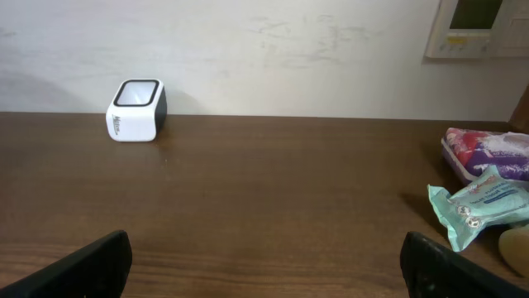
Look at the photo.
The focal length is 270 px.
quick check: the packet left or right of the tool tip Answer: right
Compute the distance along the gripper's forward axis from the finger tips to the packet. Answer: 7.1 inches
